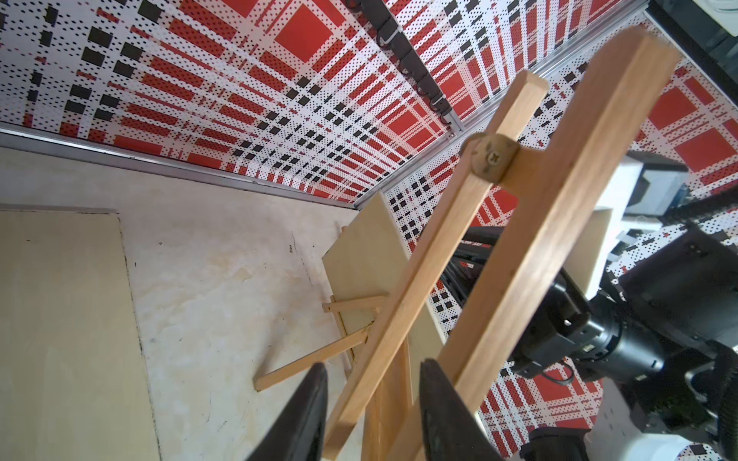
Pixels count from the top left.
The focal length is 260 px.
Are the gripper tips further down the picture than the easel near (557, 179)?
yes
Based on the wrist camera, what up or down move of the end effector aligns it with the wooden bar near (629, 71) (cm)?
9.2 up
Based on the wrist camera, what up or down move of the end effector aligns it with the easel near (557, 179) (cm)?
6.2 up
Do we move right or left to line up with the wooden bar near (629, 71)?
right
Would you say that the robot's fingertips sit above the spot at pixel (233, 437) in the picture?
yes
